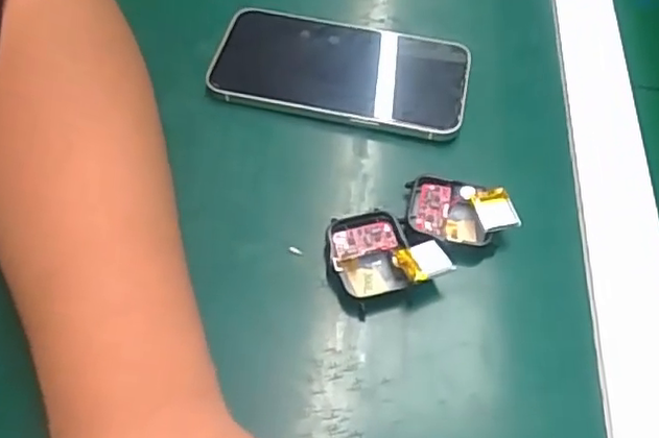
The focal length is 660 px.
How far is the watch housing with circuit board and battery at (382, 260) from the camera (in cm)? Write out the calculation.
Edge pixels: (331, 271), (438, 242)
Real span across the view: about 5.2 cm
Apparent span = sqrt((438 - 331)^2 + (271 - 242)^2) = 111 px
Depth = focal length * real span / apparent span = 660 * 5.2 / 111 = 30.9 cm
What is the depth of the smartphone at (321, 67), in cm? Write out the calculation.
Edge pixels: (217, 48), (465, 97)
Real span across the view: about 14.8 cm
Apparent span = sqrt((465 - 217)^2 + (97 - 48)^2) = 253 px
Depth = focal length * real span / apparent span = 660 * 14.8 / 253 = 38.6 cm
